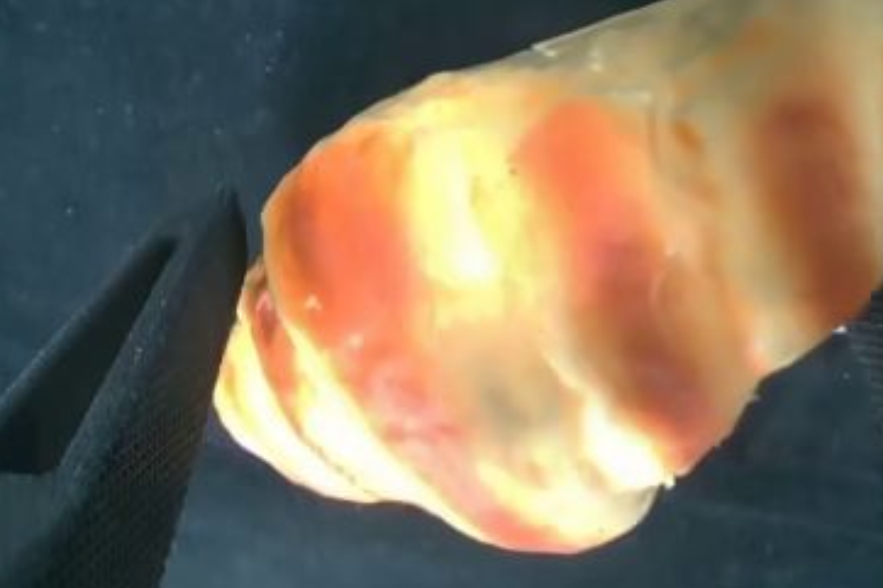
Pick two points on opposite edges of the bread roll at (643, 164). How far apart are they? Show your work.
Physical size: about 4.8 cm
Edges: (540, 45), (805, 352)
Size in pixels = sqrt((805 - 540)^2 + (352 - 45)^2) = 406 px
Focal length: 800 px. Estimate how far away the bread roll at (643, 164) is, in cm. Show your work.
Depth = focal length * physical size / size in pixels = 800 * 4.8 / 406 = 9.5 cm
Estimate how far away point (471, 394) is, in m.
0.096
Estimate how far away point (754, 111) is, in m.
0.085
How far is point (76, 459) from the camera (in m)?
0.077
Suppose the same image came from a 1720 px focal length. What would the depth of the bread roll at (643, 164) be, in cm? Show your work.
Depth = focal length * physical size / size in pixels = 1720 * 4.8 / 406 = 20.3 cm
